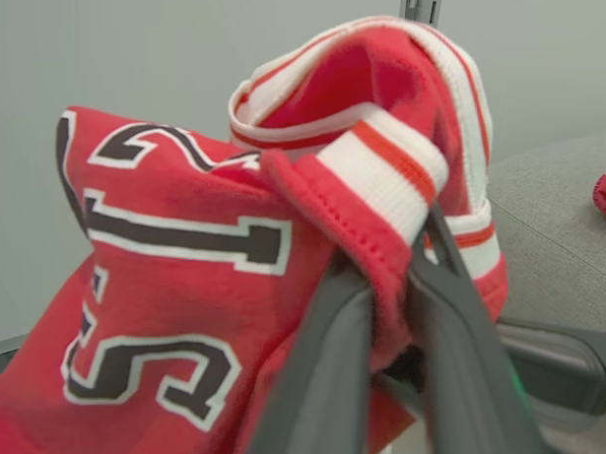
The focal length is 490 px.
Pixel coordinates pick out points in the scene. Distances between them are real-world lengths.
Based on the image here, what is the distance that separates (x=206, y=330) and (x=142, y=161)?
0.040m

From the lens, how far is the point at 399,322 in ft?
0.273

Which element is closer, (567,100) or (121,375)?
(121,375)

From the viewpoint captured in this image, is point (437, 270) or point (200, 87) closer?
point (437, 270)

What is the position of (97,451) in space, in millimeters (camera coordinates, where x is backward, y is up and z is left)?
(-127, -53, 48)

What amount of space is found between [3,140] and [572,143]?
2.267ft

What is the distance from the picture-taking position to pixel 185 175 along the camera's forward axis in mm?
109

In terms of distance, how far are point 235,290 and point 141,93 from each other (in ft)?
1.746

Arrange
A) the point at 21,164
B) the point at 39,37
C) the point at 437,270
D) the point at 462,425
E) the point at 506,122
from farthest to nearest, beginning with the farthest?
1. the point at 506,122
2. the point at 21,164
3. the point at 39,37
4. the point at 437,270
5. the point at 462,425

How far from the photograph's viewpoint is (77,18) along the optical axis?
0.513 m

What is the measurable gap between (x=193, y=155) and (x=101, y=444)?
7.2cm

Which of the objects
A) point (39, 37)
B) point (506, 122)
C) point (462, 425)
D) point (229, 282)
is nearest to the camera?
point (462, 425)

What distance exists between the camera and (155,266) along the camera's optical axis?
4.36 inches

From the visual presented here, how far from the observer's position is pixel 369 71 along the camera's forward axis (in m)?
0.100

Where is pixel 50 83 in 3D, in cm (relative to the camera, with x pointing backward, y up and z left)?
(-53.7, 15.3, 26.3)

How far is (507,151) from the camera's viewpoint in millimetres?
962

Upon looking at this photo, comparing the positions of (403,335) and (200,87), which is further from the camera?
(200,87)

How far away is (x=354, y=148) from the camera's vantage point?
0.288ft

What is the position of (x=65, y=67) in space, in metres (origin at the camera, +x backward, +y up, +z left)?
(-0.535, 0.170, 0.249)

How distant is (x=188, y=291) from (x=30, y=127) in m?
0.531

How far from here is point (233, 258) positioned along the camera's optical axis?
10.7 cm

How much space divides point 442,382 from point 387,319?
1.8cm

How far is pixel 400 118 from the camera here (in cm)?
9.4
